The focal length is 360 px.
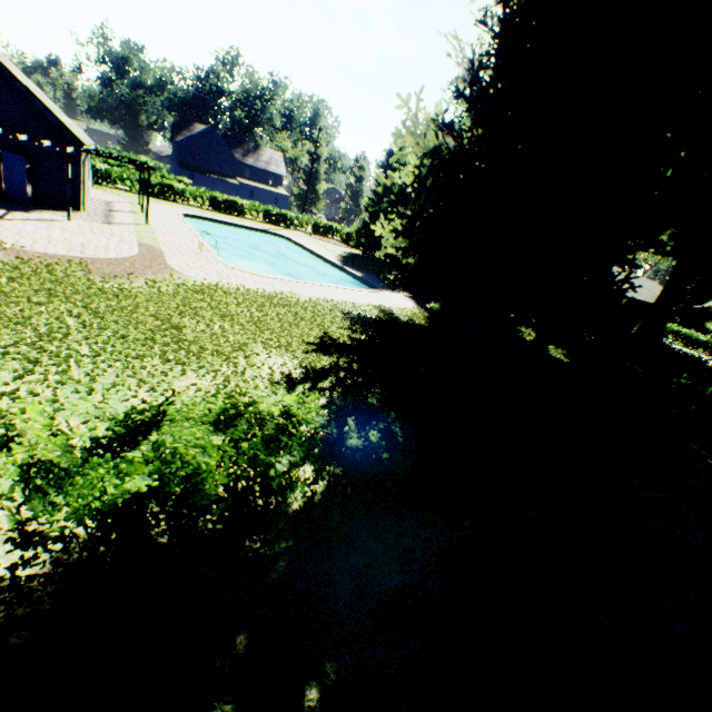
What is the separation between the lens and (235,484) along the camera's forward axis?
3.64 meters

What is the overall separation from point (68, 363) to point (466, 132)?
15.6m

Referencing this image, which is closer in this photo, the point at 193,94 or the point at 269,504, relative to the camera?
the point at 269,504

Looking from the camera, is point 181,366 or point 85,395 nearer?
point 85,395

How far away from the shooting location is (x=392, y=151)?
112ft

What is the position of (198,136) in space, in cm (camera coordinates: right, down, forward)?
(-2885, -4027, 6525)

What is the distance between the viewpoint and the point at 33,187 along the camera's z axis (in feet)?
60.3

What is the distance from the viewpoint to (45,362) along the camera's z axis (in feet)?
21.8

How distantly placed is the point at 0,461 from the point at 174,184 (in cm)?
3969

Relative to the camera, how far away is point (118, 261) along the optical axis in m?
13.4

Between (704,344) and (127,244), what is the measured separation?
5374 centimetres

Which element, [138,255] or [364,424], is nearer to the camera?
[364,424]

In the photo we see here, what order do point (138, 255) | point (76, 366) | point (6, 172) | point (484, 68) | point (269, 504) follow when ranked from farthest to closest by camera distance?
point (6, 172) → point (138, 255) → point (484, 68) → point (76, 366) → point (269, 504)

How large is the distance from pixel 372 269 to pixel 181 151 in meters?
56.7

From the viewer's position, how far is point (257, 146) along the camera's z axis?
74.8 m

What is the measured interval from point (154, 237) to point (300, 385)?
15908mm

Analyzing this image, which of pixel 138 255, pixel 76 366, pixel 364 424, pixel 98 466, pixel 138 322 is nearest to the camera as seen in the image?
pixel 98 466

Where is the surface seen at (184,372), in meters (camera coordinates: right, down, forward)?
(-3.62, 0.34, 7.51)

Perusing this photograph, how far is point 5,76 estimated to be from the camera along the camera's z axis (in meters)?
16.3

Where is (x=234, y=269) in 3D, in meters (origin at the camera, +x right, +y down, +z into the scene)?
(-5.86, -4.15, 17.12)

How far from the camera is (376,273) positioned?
28.9 meters

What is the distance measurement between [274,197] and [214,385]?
73.4 metres

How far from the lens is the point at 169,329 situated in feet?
30.2
